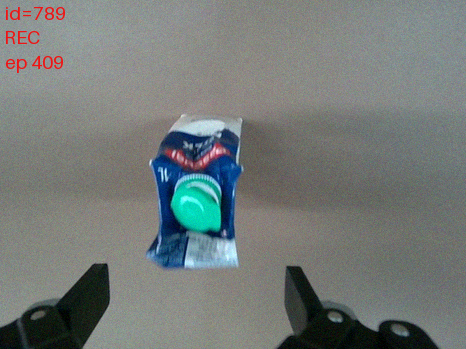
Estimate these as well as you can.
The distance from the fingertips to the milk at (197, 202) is 4.0 centimeters.
